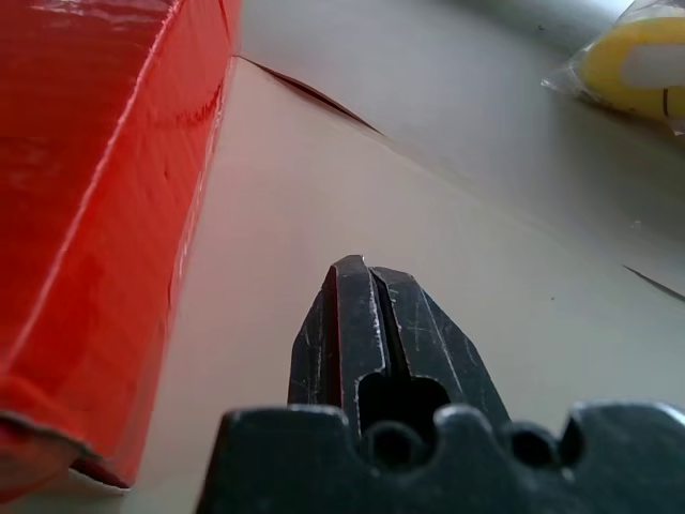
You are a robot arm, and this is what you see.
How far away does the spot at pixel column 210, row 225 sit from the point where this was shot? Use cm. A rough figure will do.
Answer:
16
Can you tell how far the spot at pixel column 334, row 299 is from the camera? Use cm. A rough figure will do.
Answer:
8
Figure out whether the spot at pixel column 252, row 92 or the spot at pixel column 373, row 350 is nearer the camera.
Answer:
spot at pixel column 373, row 350
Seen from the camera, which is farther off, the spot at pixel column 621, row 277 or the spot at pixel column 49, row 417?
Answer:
spot at pixel column 621, row 277
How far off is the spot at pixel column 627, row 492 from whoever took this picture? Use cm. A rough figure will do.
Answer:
5
